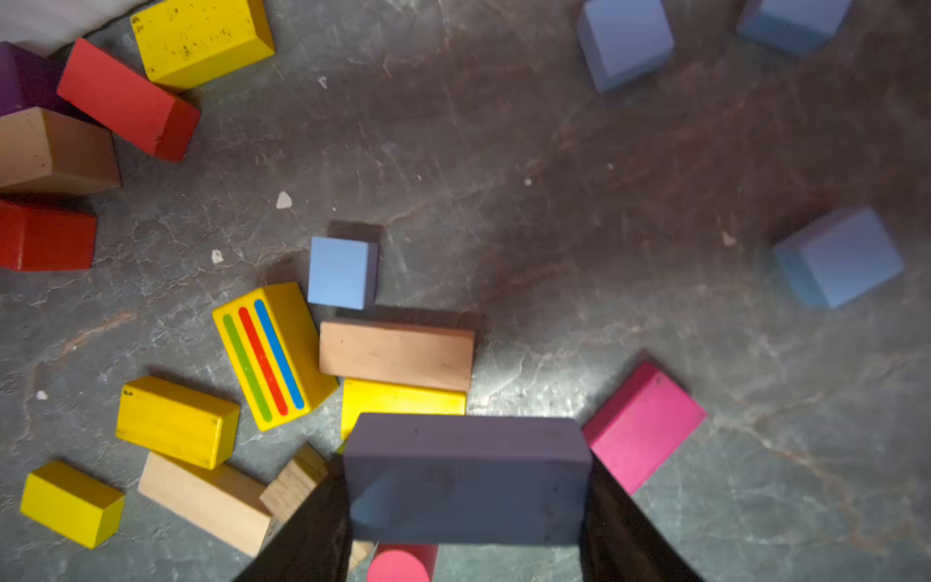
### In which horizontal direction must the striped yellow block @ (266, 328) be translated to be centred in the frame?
right

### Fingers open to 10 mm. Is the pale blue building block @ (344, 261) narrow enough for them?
no

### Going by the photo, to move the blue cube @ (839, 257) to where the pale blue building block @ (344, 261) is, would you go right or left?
left

